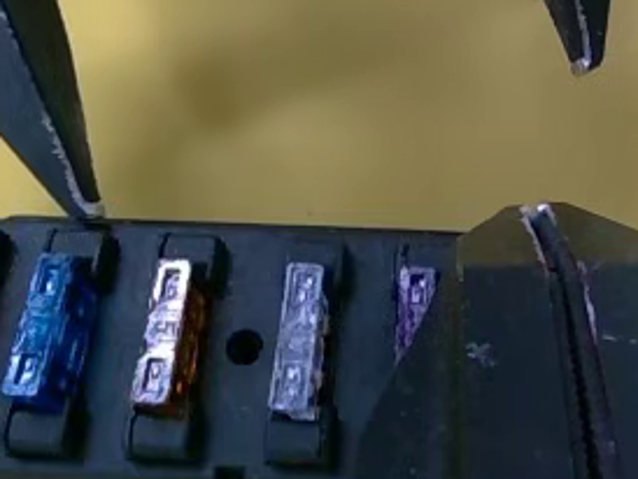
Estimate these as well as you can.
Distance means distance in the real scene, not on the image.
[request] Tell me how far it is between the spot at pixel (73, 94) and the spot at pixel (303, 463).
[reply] 6.0 centimeters
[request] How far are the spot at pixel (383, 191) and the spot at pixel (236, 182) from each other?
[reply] 2.5 centimeters
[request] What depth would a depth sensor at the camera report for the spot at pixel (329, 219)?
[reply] 15.6 centimeters
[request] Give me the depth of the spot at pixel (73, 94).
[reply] 13.3 centimeters
